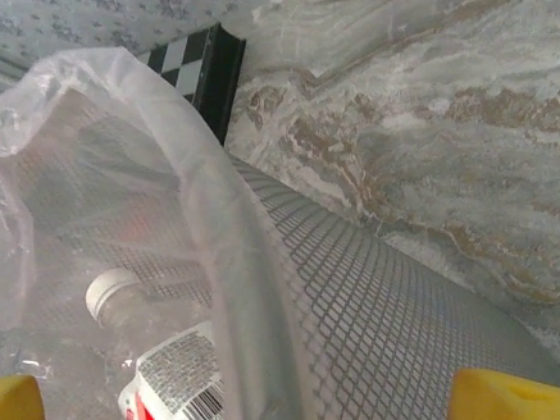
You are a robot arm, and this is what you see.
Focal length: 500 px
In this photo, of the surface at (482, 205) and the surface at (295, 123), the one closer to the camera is the surface at (482, 205).
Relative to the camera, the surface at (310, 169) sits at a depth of 0.46 meters.
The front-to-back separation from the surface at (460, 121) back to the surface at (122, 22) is 0.31 meters.
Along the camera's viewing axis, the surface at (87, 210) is 0.20 meters out.
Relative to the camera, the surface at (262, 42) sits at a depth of 0.55 meters.
